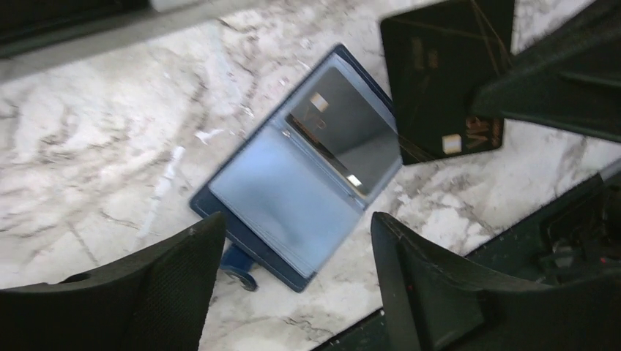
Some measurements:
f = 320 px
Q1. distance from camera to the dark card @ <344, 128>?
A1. About 234 mm from the camera.

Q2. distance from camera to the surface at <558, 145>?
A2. About 326 mm from the camera.

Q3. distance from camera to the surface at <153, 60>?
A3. About 200 mm from the camera.

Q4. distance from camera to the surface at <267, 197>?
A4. About 217 mm from the camera.

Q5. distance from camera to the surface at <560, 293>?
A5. About 42 mm from the camera.

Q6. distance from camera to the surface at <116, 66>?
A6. About 194 mm from the camera.

